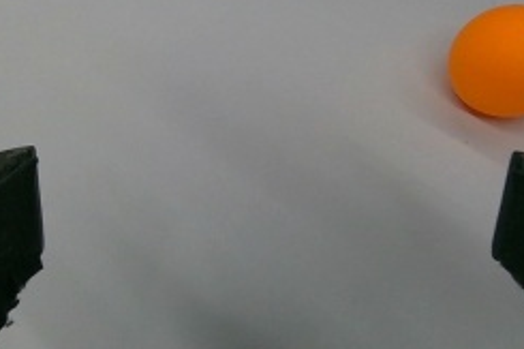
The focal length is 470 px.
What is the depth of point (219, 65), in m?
0.20
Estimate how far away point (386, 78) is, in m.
0.19
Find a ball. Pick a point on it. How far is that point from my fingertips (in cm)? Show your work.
Where the fingertips would meet: pixel (256, 153), depth ≈ 11.2 cm
Ball: pixel (512, 61), depth ≈ 15.6 cm
Ahead = object depth − fingertip depth = 15.6 − 11.2 = 4.4 cm
Right of the fingertips ≈ 9.0 cm
Down from the fingertips ≈ -2.8 cm
Straight-line distance = √(ahead² + right² + down²) = √(4.4² + 9.0² + (-2.8)²) = 10.4 cm
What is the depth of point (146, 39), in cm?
20.5
